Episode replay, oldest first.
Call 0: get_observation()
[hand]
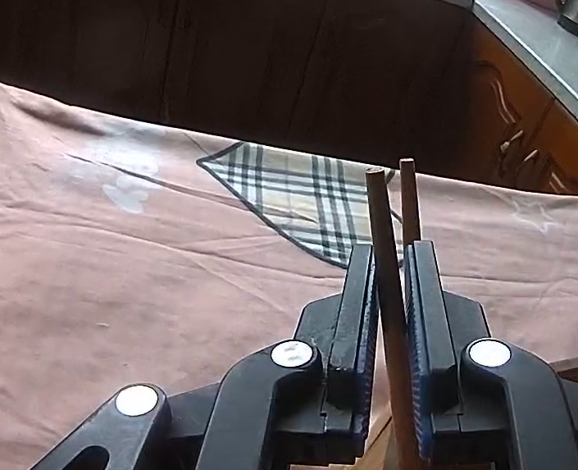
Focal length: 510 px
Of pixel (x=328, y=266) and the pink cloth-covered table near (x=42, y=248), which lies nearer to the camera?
I'd say the pink cloth-covered table near (x=42, y=248).
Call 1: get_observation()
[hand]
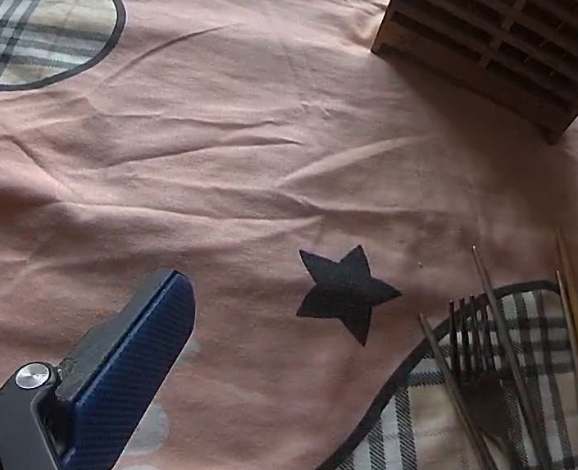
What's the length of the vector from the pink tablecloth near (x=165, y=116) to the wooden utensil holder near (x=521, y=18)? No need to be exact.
It comes to 205 millimetres.
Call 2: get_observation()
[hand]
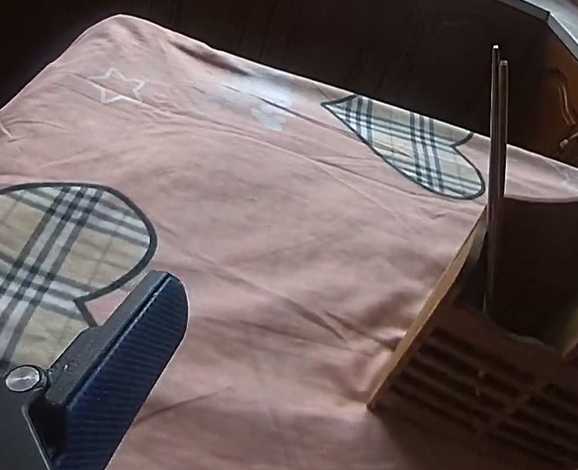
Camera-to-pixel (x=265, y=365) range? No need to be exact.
I'd estimate 315 millimetres.
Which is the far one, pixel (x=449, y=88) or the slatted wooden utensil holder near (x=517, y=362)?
I think pixel (x=449, y=88).
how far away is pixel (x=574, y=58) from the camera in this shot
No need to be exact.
Maybe 1004 millimetres.
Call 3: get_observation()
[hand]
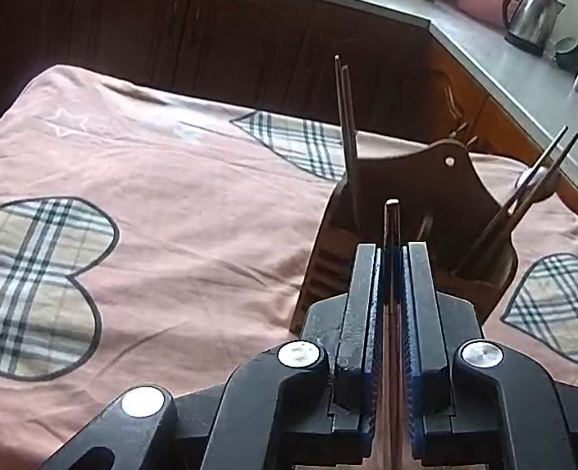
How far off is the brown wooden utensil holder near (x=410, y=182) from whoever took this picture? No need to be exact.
394 millimetres from the camera.
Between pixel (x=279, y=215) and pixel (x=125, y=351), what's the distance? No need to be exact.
My estimate is 243 millimetres.
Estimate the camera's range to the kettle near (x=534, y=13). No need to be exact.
Estimated at 1402 millimetres.
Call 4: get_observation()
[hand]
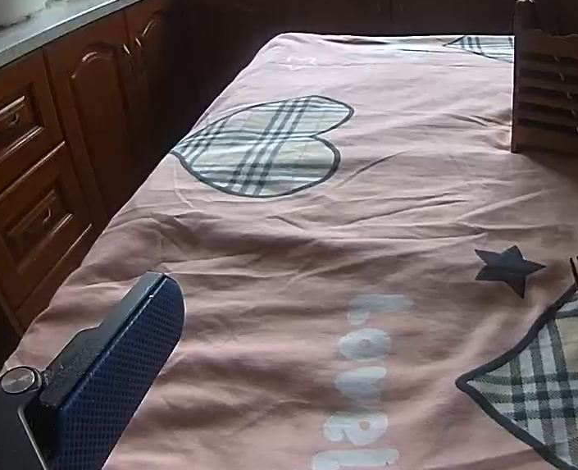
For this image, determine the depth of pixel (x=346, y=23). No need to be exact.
Depth: 1495 millimetres.
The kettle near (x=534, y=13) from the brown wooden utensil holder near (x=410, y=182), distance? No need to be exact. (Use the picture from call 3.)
Roughly 1399 millimetres in a straight line.
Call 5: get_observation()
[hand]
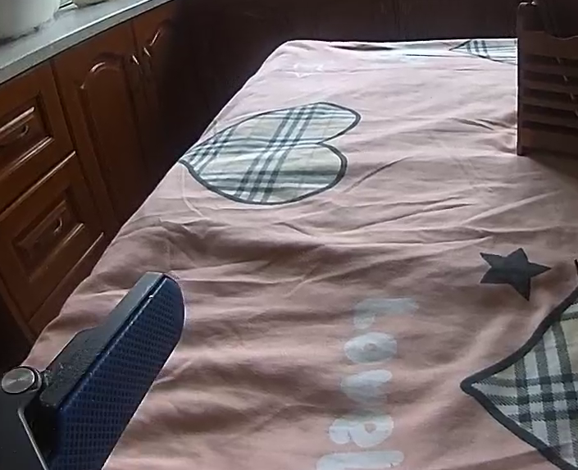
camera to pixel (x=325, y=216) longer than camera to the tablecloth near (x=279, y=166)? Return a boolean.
False
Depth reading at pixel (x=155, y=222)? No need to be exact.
That's 407 millimetres.
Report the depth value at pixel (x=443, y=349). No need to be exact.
Approximately 268 millimetres.
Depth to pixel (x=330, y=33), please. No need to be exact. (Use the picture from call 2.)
It's roughly 1299 millimetres from the lens.
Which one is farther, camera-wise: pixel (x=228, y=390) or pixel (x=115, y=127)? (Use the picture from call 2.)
Pixel (x=115, y=127) sits farther back.
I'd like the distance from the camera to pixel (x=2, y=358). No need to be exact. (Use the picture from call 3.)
Approximately 326 millimetres.
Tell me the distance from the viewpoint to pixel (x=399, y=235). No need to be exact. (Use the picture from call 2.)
I'd say 430 millimetres.
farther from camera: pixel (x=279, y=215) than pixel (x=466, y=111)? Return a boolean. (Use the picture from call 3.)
False
